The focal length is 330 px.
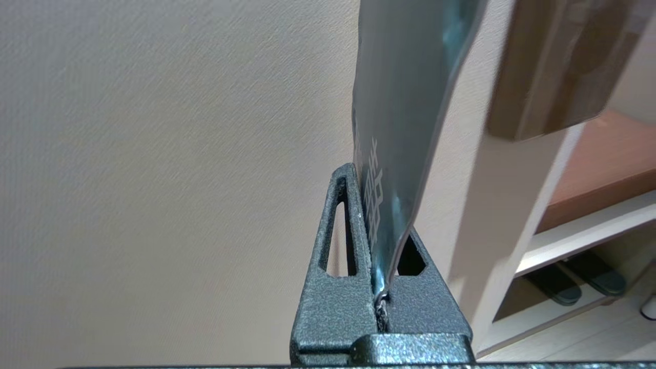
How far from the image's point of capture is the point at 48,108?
0.388ft

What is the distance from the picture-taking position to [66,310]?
172mm

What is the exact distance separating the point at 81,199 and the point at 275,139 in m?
0.086

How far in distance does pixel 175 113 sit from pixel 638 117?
1029mm

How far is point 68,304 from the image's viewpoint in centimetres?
17.0

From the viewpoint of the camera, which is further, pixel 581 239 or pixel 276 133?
pixel 581 239

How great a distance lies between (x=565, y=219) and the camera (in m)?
0.647

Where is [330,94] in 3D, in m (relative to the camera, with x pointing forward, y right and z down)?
(0.156, 0.001, -0.044)

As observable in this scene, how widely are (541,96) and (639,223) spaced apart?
69.7cm

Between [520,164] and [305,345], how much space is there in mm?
235

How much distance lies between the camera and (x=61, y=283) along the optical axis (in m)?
0.162

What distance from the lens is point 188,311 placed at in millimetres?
207

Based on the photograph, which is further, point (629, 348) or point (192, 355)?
point (629, 348)

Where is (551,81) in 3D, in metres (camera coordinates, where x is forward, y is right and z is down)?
(0.178, 0.120, -0.058)

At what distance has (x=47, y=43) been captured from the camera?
10.8 centimetres

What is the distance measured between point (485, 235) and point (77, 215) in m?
0.287

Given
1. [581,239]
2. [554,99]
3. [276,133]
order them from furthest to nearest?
1. [581,239]
2. [554,99]
3. [276,133]

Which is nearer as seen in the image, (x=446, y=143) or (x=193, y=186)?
(x=193, y=186)

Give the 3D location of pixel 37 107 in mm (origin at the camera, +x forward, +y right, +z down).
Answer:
(117, -102, -28)

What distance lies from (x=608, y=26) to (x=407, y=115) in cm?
17.4

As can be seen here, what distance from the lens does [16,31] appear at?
0.104m

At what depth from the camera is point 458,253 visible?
29.3cm

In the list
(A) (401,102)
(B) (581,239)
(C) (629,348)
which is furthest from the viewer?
(C) (629,348)
